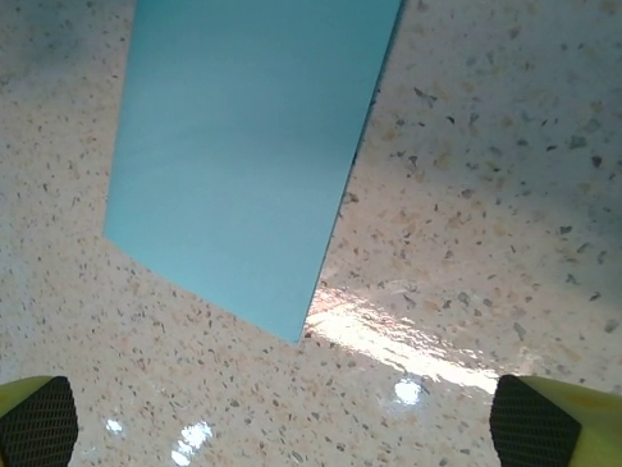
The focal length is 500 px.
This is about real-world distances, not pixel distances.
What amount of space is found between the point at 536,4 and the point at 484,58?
0.01 metres

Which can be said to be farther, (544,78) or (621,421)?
(544,78)

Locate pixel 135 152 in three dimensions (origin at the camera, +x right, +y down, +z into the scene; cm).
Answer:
(-7.1, -3.3, 19.6)

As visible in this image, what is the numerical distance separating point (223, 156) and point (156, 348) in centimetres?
9.2

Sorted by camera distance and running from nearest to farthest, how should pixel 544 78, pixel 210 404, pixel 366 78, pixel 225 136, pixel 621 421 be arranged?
1. pixel 621 421
2. pixel 544 78
3. pixel 366 78
4. pixel 225 136
5. pixel 210 404

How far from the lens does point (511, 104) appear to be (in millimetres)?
121

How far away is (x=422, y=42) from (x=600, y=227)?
61 mm

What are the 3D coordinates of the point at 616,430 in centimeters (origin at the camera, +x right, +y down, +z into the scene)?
(4.1, 2.7, 7.2)

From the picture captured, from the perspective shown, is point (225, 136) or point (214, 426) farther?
point (214, 426)

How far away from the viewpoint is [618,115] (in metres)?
0.11

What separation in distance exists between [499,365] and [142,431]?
16.7 cm

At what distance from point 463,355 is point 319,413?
0.06 m

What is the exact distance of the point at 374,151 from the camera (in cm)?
14.1

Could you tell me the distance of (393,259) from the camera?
144mm

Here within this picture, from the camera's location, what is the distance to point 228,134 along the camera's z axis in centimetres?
16.9

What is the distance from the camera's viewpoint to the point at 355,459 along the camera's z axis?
0.17 meters

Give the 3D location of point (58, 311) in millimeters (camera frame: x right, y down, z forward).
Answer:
(-131, 40, 251)

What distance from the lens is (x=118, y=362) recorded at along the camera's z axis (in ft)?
0.75

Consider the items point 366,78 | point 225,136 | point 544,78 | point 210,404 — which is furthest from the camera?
point 210,404

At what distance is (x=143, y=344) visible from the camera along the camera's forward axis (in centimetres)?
21.5

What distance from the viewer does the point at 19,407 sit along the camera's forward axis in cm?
7.4

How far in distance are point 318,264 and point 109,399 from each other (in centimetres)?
14.6
